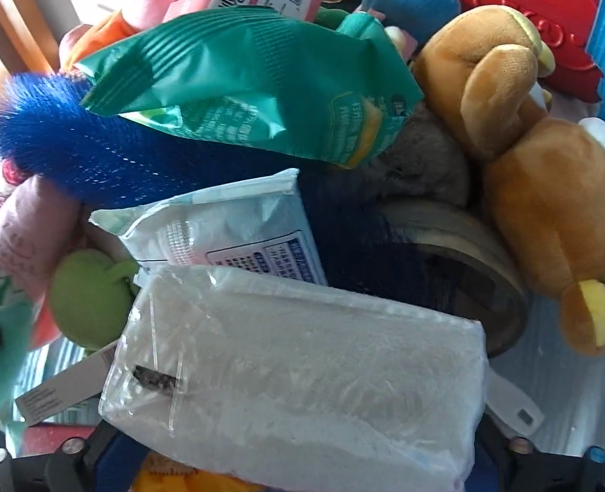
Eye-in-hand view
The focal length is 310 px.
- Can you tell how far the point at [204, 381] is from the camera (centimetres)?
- 6.2 cm
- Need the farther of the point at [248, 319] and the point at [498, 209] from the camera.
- the point at [498, 209]
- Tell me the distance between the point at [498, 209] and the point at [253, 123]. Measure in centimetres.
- 13.2 cm
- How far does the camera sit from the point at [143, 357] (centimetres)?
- 6.5 cm
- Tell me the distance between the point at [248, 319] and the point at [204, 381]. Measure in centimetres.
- 1.7 cm
